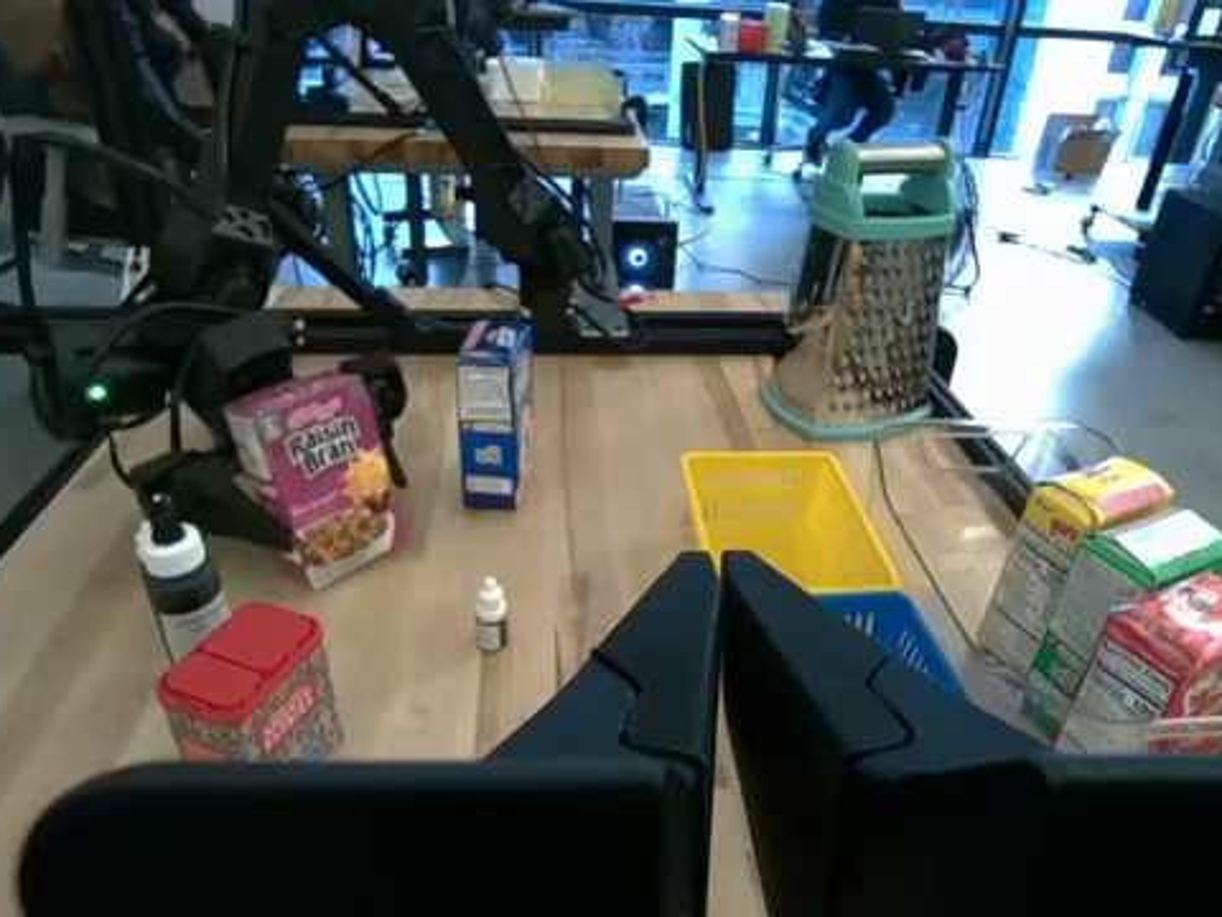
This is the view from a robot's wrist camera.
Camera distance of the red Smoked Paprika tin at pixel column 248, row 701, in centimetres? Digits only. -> 35.4
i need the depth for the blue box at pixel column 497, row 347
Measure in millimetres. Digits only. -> 578
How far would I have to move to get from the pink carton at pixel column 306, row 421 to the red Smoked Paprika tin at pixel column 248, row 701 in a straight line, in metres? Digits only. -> 0.196
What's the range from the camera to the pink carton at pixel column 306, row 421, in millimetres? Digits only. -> 499
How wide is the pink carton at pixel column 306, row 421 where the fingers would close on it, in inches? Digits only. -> 3.2
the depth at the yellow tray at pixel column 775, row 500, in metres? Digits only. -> 0.603
